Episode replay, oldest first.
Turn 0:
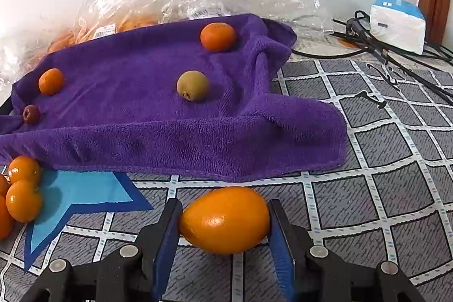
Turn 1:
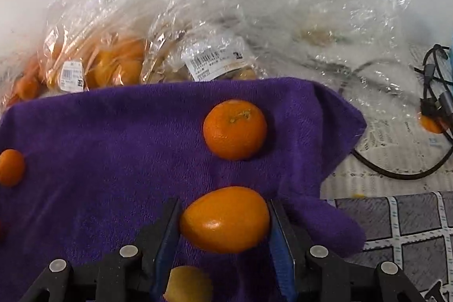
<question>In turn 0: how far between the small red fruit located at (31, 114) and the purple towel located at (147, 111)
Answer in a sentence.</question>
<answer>I get 15.4 cm.</answer>
